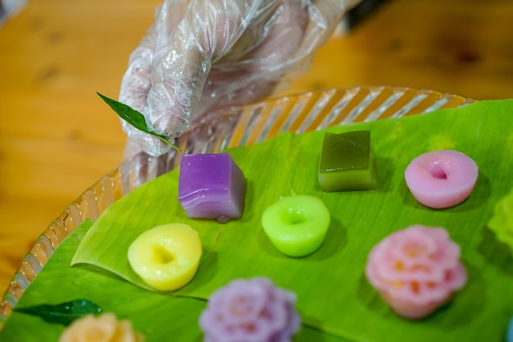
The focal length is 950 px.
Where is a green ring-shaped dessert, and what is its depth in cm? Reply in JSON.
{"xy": [297, 224], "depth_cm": 48.6}
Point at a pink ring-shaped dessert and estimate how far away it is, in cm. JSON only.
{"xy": [442, 178], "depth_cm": 49.2}
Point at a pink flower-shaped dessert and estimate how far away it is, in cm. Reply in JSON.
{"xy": [416, 270], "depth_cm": 43.7}
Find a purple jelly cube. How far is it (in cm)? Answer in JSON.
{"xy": [211, 186], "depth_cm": 50.3}
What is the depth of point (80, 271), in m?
0.502
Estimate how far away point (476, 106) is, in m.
0.525
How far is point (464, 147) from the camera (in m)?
0.514
